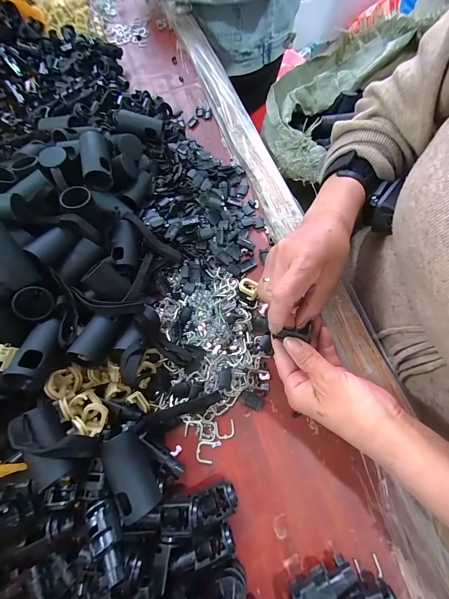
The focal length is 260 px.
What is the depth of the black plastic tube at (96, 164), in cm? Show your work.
Opposite edges: (91, 130), (100, 190)
True size ≈ 7.1 cm
Size in the image = √((100 − 91)² + (190 − 130)²) = 61 px
Distance from the camera = focal length × true size ÷ size in the image = 260 × 7.1 ÷ 61 = 30.3 cm
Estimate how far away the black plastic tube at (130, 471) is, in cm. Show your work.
Opposite edges: (115, 436), (145, 515)
True size ≈ 7.1 cm
Size in the image = √((145 − 115)² + (515 − 436)²) = 85 px
Distance from the camera = focal length × true size ÷ size in the image = 260 × 7.1 ÷ 85 = 21.7 cm
